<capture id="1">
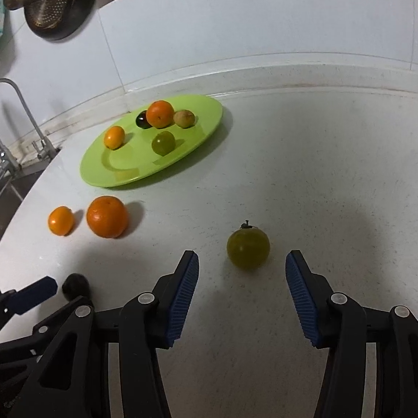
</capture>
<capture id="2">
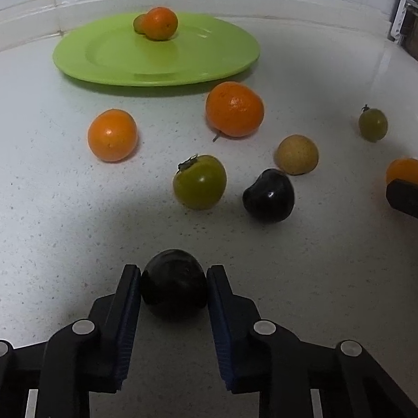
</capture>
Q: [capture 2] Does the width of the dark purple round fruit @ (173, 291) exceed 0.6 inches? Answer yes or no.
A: Yes
